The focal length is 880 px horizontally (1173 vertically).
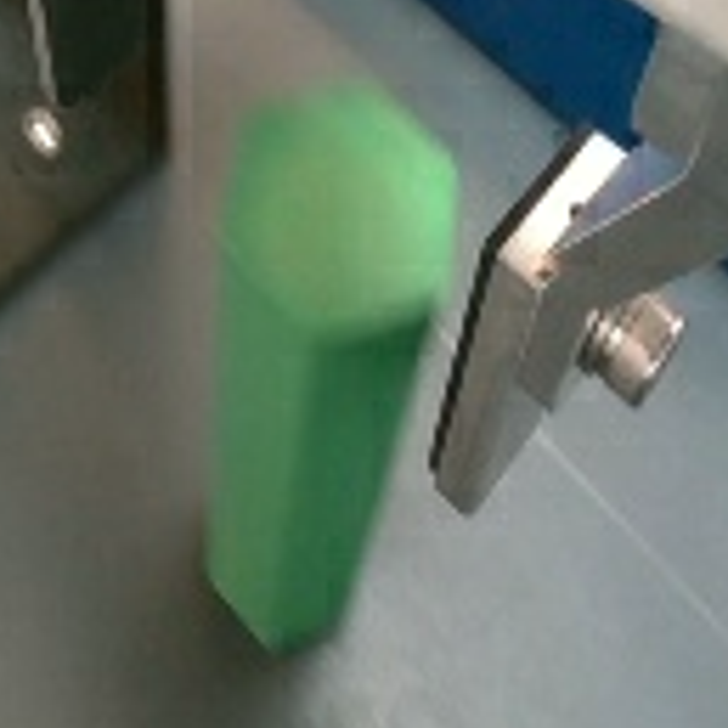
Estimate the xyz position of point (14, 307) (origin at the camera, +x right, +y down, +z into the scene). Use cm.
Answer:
(-10.0, -1.2, 24.0)

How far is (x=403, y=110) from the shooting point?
0.296 meters

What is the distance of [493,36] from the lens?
0.305 m

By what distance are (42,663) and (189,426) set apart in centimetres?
6.1

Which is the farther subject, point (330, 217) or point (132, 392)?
point (132, 392)

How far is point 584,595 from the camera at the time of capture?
0.233 m

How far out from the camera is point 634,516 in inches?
9.66

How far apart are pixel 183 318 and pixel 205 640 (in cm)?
7.2

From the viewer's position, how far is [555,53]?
0.962 ft

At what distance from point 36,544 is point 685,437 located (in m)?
0.177

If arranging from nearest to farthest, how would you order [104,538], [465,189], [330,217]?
1. [330,217]
2. [104,538]
3. [465,189]

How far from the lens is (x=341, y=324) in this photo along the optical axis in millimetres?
132

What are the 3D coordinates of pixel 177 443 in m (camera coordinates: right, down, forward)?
(-0.050, 0.016, 0.231)

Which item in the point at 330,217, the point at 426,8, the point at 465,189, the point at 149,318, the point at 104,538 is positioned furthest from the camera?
the point at 426,8

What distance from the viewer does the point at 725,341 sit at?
0.275 meters

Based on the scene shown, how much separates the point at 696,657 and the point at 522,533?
47mm

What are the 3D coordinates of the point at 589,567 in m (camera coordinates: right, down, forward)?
(0.057, 0.039, 0.237)

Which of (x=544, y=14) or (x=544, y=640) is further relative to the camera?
(x=544, y=14)

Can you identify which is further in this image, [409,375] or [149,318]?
[149,318]

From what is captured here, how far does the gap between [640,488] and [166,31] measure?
6.29 inches

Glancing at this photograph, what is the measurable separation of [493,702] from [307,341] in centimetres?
11.3

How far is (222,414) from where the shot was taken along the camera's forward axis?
0.165m

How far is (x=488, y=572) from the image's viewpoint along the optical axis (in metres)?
0.231
